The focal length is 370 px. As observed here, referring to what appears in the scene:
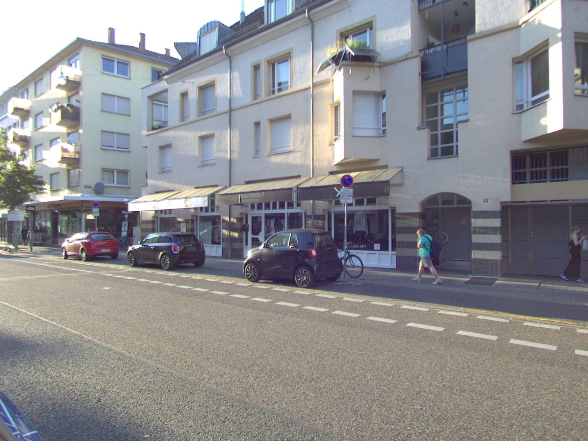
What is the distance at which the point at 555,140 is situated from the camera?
10398 mm

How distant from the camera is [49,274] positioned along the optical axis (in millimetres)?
12356

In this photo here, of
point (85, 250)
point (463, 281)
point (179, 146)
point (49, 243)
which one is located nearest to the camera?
point (463, 281)

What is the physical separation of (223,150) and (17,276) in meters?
10.4

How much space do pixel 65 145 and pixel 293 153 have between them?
25216mm

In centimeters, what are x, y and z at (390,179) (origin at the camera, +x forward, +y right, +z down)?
(1206, 315, -131)

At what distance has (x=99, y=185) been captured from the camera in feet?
97.8

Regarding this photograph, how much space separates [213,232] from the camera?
794 inches

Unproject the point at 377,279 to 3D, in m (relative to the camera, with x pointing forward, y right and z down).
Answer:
(11.28, 2.55, 1.77)

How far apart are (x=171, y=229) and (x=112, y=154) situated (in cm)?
1258

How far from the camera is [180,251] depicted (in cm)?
1408

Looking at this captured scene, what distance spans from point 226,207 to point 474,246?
1154 centimetres

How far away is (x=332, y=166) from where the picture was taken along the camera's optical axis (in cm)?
1485

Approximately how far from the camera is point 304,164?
15690 mm

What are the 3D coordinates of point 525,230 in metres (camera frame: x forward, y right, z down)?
(12.02, 7.55, 0.34)

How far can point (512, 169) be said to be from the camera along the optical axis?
36.3 ft

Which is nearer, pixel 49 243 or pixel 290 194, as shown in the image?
pixel 290 194

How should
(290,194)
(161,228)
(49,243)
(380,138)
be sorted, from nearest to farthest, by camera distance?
(380,138), (290,194), (161,228), (49,243)

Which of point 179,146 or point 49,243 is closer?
point 179,146

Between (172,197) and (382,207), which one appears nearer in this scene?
(382,207)

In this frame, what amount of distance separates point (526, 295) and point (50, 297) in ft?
35.6

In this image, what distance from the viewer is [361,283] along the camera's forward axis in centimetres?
1077

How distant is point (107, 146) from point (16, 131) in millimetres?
17091
